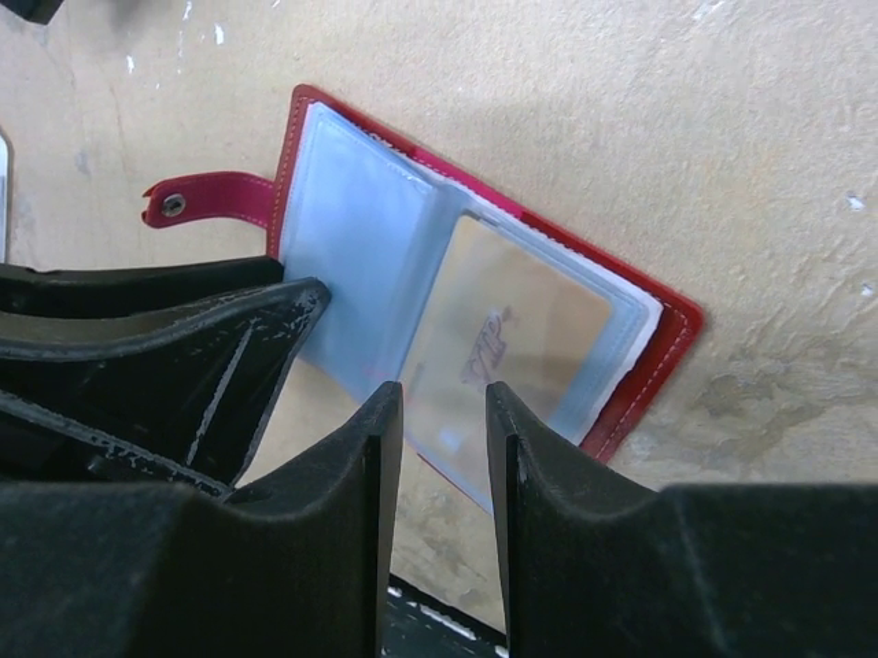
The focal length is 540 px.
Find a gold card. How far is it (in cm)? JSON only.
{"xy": [508, 318], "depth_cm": 16.5}
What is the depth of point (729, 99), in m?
0.124
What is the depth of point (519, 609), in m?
0.084
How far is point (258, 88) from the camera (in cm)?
20.8
